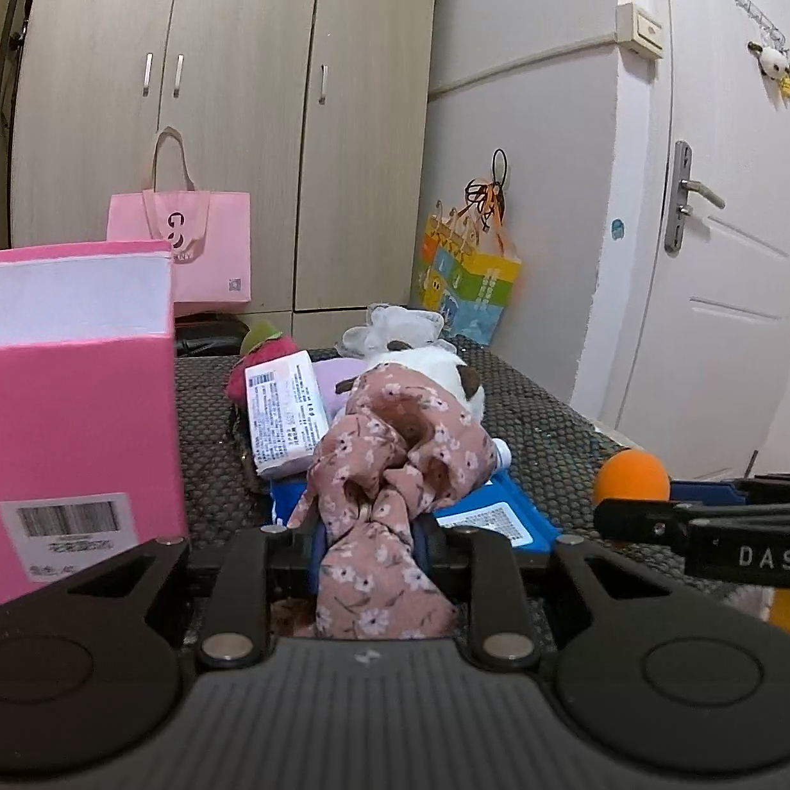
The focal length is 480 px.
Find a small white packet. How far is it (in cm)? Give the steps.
Position in the image: (285, 403)
Edge pixels: (249, 425), (323, 406)
Apparent span = √((323 - 249)² + (425 - 406)²) = 76 px
True span ≈ 4.2 cm
Distance from the camera = focal length · true span / apparent span = 480 · 4.2 / 76 = 26.5 cm
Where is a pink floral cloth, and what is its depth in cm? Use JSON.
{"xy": [403, 453], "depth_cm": 13.7}
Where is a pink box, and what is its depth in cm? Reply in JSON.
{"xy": [11, 409], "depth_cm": 12.0}
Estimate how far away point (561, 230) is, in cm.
79.7
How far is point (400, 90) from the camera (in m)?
1.080
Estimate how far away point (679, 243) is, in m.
0.736
